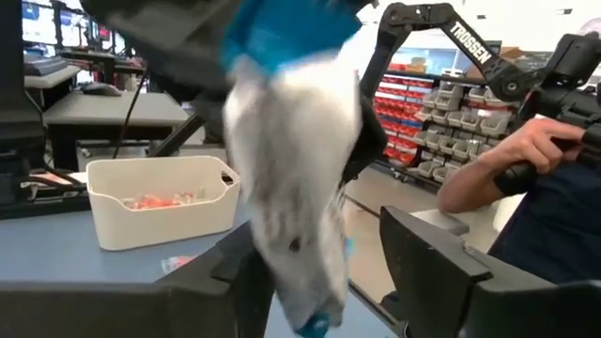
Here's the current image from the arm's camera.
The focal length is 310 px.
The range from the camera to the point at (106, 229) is 36.4 centimeters.
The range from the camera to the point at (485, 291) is 5.5 centimeters.
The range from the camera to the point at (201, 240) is 42.8 centimeters.
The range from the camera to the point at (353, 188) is 299.0 centimeters.
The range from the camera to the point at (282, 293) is 7.4 centimeters.
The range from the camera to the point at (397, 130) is 343.6 centimeters.
